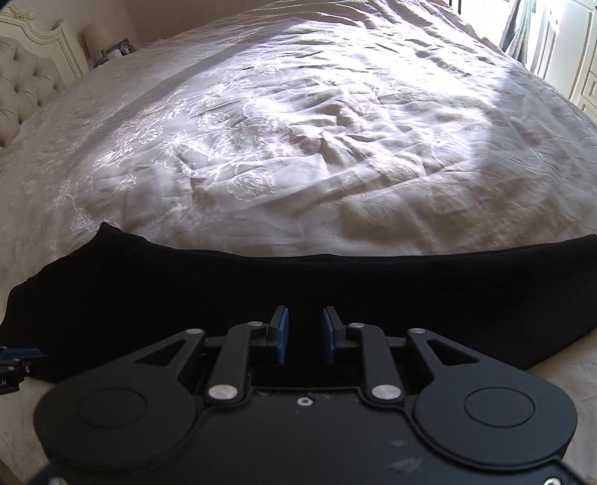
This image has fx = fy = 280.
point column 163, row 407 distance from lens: 4.6 cm
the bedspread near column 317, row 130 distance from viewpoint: 34.4 cm
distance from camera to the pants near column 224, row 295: 22.1 cm
